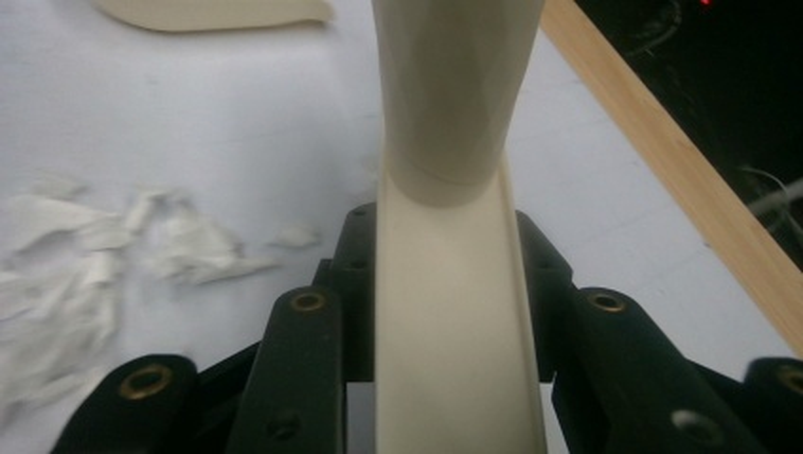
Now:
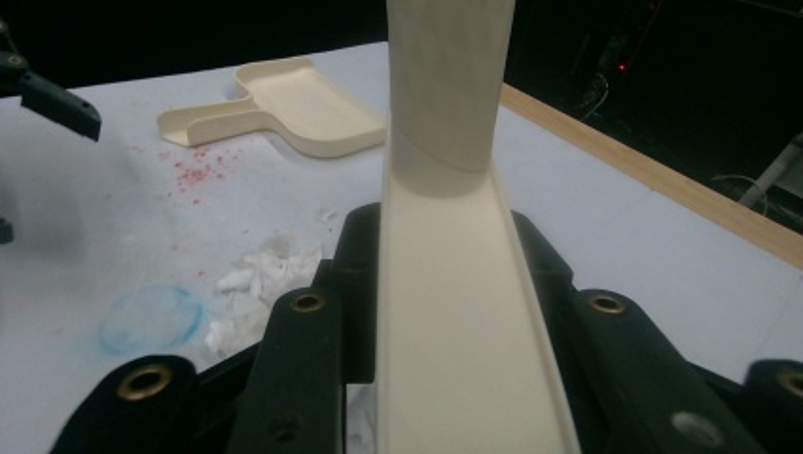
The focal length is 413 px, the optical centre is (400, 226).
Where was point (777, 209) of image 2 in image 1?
[790, 222]
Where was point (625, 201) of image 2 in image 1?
[662, 261]
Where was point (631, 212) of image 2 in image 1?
[664, 288]
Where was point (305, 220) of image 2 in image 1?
[1, 169]
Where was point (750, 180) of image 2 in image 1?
[779, 184]
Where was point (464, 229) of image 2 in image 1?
moved
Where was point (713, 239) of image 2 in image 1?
hidden
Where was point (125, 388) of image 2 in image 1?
on the gripper
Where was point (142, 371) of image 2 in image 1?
on the gripper
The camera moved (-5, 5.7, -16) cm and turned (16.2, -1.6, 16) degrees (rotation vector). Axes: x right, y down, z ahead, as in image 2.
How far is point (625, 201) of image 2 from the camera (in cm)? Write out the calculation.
Match in image 1: (662, 261)
Lens distortion: small
Without the rotation = (662, 261) rotated by (-16.2, 1.6, -16) degrees = (706, 302)
Shift in y = 302 − 201 = 101 px
Pixels from centre = 302 − 226 = 76 px
Depth = (focal length × move down − pixels from centre × move ahead) / shift = (413 × 5.7 − 76 × (-16)) / 101 = (2354.1 − (-1216)) / 101 = 3570.1 / 101 = 35.3 cm
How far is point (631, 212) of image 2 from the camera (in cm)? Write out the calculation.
Match in image 1: (664, 288)
Lens distortion: small
Without the rotation = (664, 288) rotated by (-16.2, 1.6, -16) degrees = (722, 330)
Shift in y = 330 − 212 = 118 px
Pixels from centre = 330 − 226 = 104 px
Depth = (focal length × move down − pixels from centre × move ahead) / shift = (413 × 5.7 − 104 × (-16)) / 118 = (2354.1 − (-1664)) / 118 = 4018.1 / 118 = 34.1 cm
